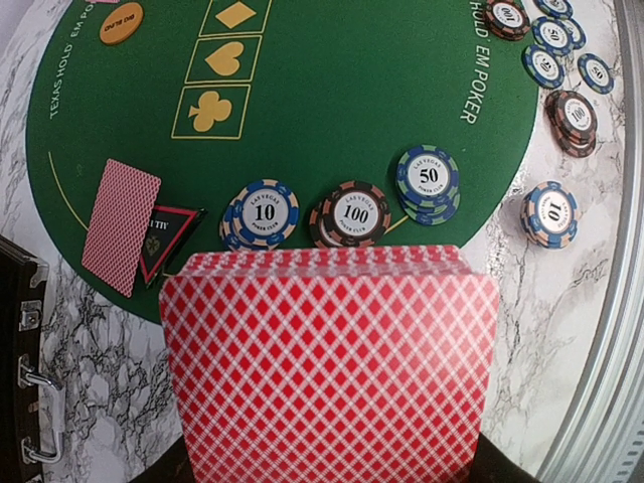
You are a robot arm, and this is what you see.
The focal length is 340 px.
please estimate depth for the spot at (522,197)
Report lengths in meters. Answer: 0.206
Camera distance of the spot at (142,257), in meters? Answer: 0.210
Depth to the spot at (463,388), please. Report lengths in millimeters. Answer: 59
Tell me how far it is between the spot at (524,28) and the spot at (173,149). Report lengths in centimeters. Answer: 28.5
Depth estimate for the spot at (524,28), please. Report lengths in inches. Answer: 7.7
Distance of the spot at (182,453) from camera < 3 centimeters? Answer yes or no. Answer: no
